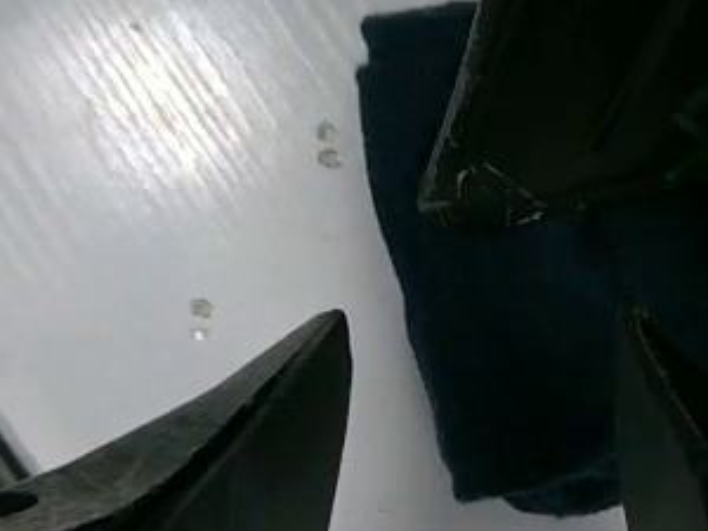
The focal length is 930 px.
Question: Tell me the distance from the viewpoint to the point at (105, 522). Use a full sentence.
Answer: Relative to the camera, the point at (105, 522) sits at a depth of 7 cm.

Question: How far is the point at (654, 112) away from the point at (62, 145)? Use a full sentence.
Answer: Measured in 3D, the distance from the point at (654, 112) to the point at (62, 145) is 11 cm.

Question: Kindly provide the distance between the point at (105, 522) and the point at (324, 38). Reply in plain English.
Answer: Straight-line distance, the point at (105, 522) to the point at (324, 38): 12 cm.

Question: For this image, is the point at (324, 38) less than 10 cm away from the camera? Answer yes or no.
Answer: no

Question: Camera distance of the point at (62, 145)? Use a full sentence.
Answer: The camera depth at the point at (62, 145) is 19 cm.

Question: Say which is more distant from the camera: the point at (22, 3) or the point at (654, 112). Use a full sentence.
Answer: Given the point at (22, 3) and the point at (654, 112), the farther one from the lens is the point at (22, 3).

